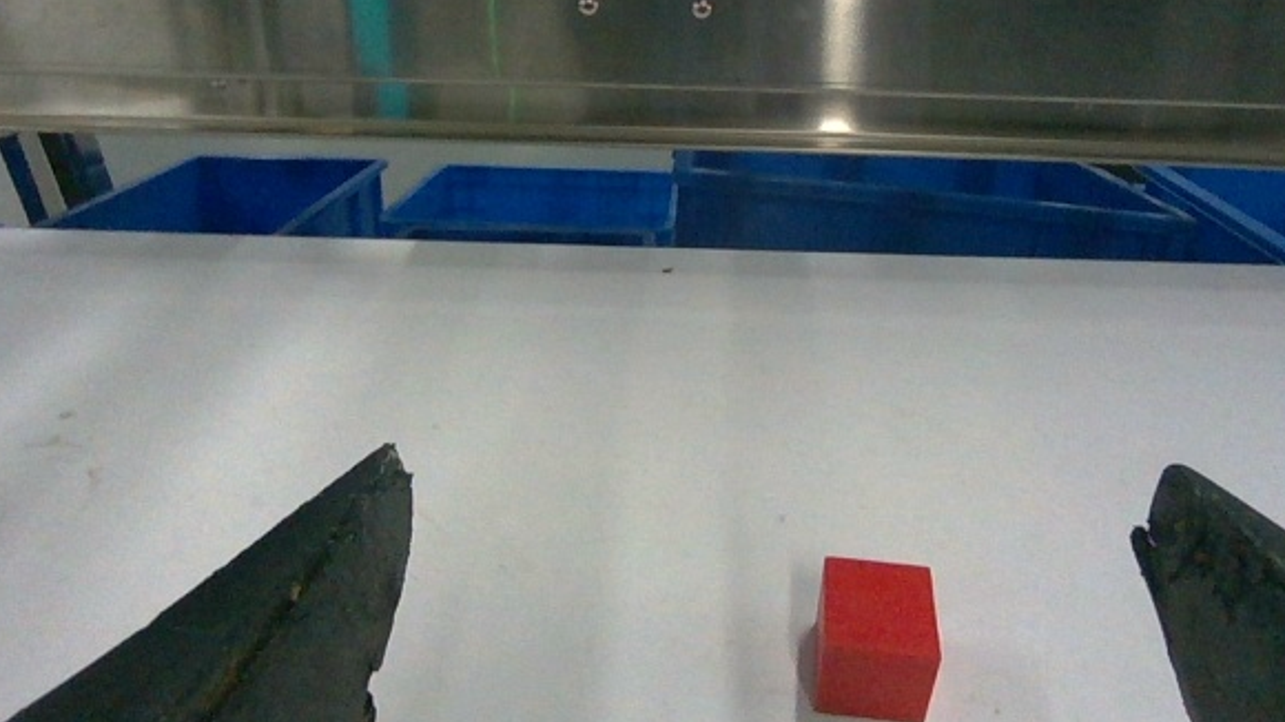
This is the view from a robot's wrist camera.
- What would you say the width of the magnetic block at (880,641) is, in centimetres? Roughly is fine. Format: JSON
- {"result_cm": 4}
- what depth is the magnetic block at (880,641) at
I need it in centimetres. Roughly is fine. Format: JSON
- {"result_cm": 27}
